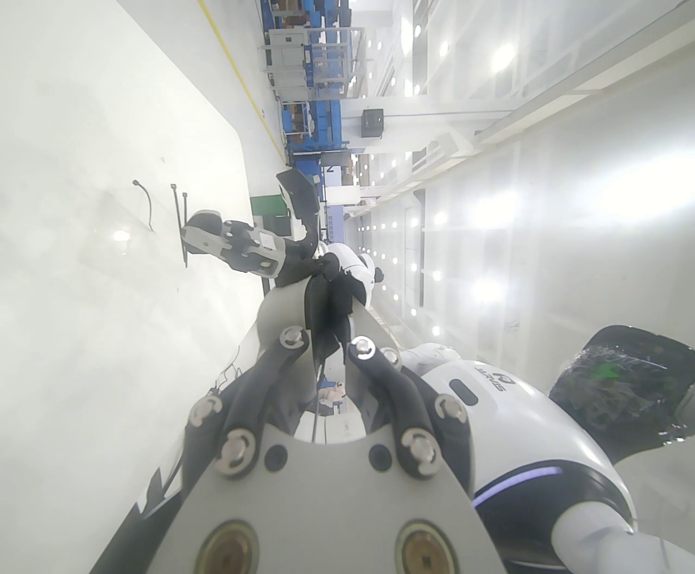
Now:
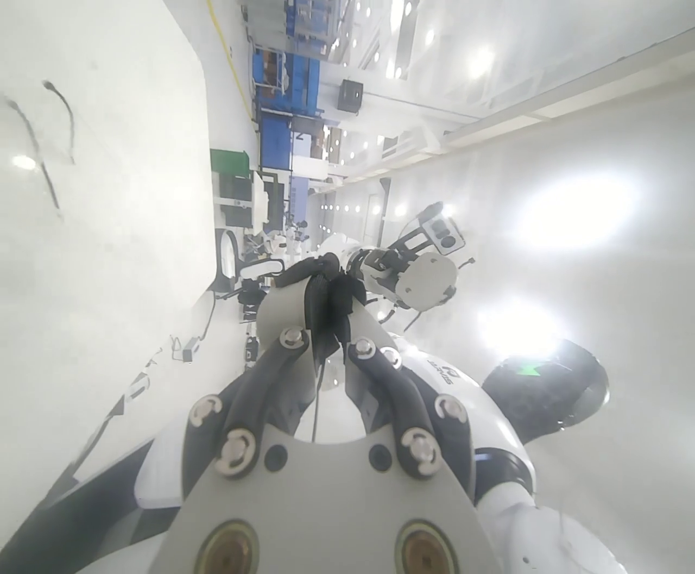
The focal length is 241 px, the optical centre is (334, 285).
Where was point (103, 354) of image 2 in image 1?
[178, 376]
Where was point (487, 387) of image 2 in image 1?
[555, 395]
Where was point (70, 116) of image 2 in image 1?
[148, 198]
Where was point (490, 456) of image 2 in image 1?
[561, 470]
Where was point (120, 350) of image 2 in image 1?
[191, 373]
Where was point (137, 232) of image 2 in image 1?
[198, 275]
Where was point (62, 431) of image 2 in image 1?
[152, 438]
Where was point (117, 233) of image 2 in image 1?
[183, 278]
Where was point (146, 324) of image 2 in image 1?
[210, 351]
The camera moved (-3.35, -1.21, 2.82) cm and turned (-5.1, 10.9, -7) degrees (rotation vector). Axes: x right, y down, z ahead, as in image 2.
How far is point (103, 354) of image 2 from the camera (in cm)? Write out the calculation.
Match in image 1: (178, 376)
Lens distortion: small
Corrected for the turn = (178, 376) rotated by (5.1, -10.9, 7) degrees = (98, 340)
Parallax in y = 340 - 354 = -14 px
Pixels from centre = 340 - 285 = 55 px
Depth = (focal length × move down - pixels from centre × move ahead) / parallax = (241 × (-1.21) - 55 × 2.82) / (-14) = (-291.61 - 155.1) / (-14) = -446.71 / (-14) = 31.9 cm
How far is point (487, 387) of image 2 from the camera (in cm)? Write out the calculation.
Match in image 1: (555, 395)
Lens distortion: small
Corrected for the turn = (555, 395) rotated by (5.1, -10.9, 7) degrees = (466, 377)
Parallax in x = 466 - 487 = -21 px
Pixels from centre = 466 - 334 = 132 px
Depth = (focal length × move right - pixels from centre × move ahead) / parallax = (241 × (-3.35) - 132 × 2.82) / (-21) = (-807.35 - 372.24) / (-21) = -1179.59 / (-21) = 56.2 cm
